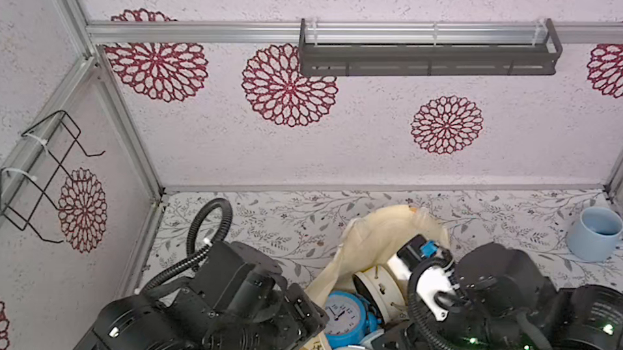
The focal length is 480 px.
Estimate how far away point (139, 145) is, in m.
1.15
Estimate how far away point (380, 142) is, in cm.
117.9
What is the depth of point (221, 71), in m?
1.03
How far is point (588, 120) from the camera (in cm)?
113.3
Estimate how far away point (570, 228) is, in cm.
114.7
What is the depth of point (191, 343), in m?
0.42
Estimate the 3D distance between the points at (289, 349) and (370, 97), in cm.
70.0
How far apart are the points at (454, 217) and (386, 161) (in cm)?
22.3
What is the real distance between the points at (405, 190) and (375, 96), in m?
0.27
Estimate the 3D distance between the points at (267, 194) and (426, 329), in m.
0.85
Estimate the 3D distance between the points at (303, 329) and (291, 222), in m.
0.65
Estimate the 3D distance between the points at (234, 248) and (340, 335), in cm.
44.4
